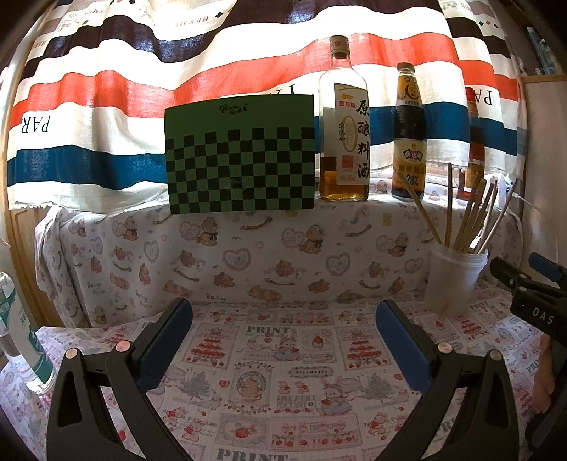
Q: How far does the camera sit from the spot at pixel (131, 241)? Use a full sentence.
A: The spot at pixel (131, 241) sits 27.0 cm from the camera.
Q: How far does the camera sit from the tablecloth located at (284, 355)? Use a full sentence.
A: The tablecloth located at (284, 355) sits 21.4 cm from the camera.
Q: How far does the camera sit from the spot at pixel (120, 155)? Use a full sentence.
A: The spot at pixel (120, 155) sits 24.5 cm from the camera.
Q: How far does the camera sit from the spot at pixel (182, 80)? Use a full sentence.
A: The spot at pixel (182, 80) sits 25.9 cm from the camera.
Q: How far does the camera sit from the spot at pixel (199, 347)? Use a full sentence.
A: The spot at pixel (199, 347) sits 21.8 cm from the camera.
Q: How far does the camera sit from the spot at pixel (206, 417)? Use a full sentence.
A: The spot at pixel (206, 417) sits 13.1 cm from the camera.
